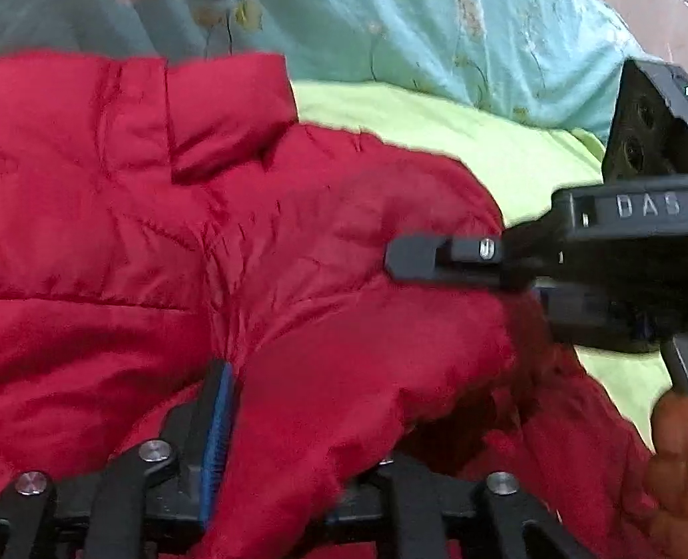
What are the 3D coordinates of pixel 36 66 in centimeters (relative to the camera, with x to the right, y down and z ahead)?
(-19.6, -14.3, 18.7)

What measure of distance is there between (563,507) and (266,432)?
0.550 ft

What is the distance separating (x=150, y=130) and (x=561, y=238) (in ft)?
0.73

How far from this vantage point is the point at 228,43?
313 mm

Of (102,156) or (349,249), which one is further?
(102,156)

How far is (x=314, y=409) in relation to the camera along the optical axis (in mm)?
91

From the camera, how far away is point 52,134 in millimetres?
184

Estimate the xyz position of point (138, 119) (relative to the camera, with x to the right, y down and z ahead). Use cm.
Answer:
(-12.3, -10.0, 21.7)

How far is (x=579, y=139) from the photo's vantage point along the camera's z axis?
0.66 metres

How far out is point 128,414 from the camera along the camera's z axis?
0.13 metres

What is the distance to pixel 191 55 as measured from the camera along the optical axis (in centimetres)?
30.4

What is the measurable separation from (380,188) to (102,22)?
26.0cm

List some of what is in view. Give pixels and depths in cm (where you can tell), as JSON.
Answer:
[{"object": "light green sheet", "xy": [453, 132], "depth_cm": 44.0}, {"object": "red quilted jacket", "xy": [18, 266]}]

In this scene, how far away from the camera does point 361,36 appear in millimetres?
374

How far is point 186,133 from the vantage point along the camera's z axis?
0.23 meters

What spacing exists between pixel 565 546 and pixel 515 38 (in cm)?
65.7

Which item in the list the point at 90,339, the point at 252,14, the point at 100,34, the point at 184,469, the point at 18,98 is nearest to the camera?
the point at 184,469

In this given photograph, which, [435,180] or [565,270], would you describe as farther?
[435,180]
